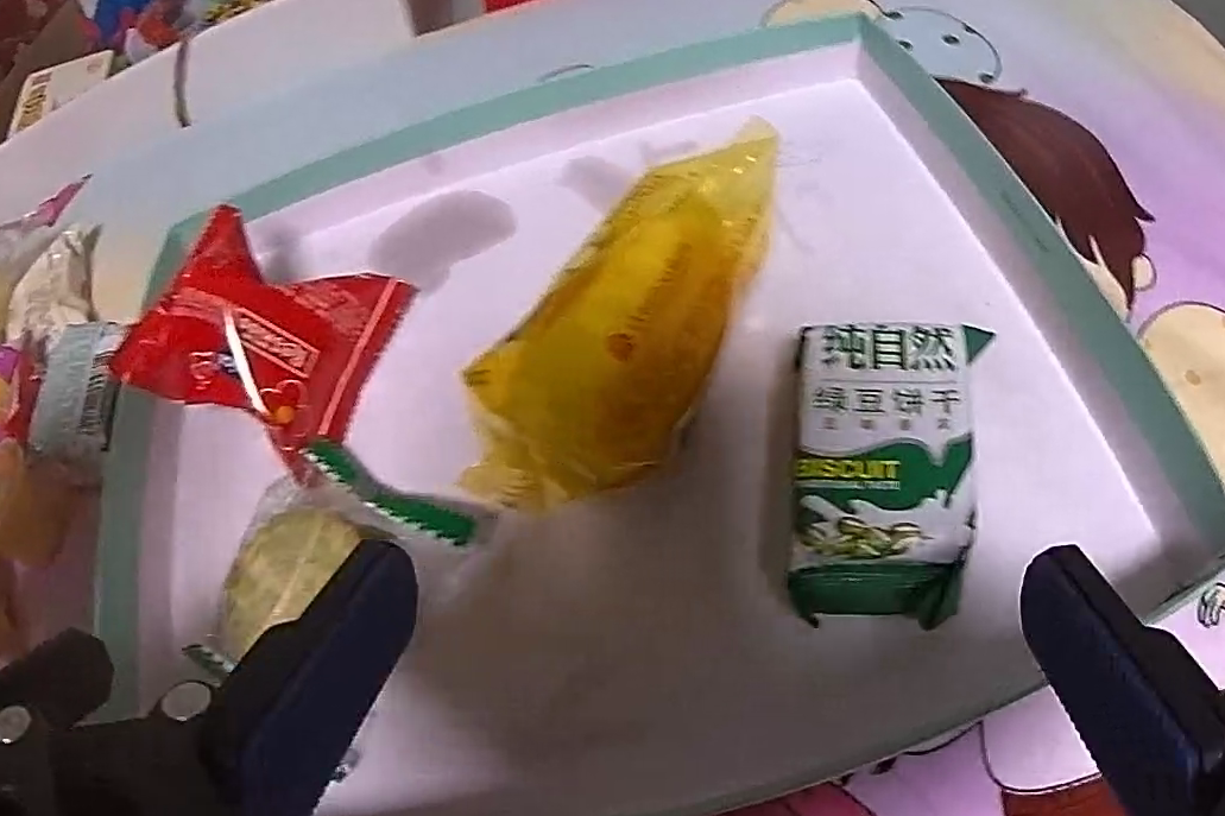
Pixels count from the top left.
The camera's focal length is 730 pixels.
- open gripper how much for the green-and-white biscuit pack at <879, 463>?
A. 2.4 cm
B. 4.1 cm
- B
